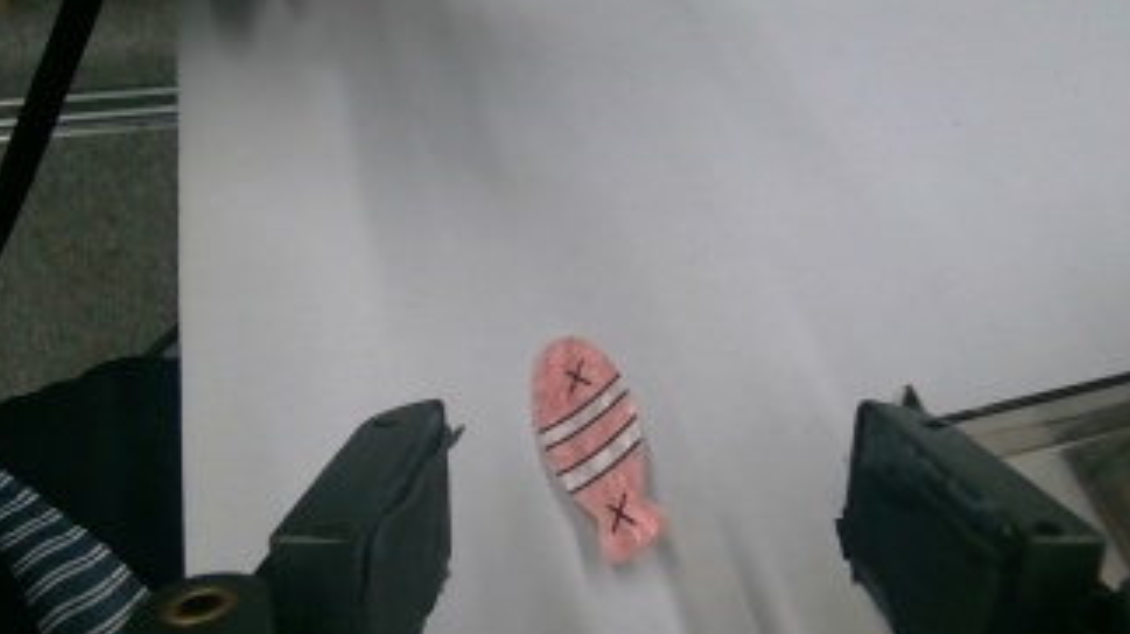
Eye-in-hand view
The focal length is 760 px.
Input: gripper aperture needed for the fish (inches)?
Output: 0.9 in
Input: Looking at this photo, what's the depth of the fish (inches)?
Output: 6.6 in
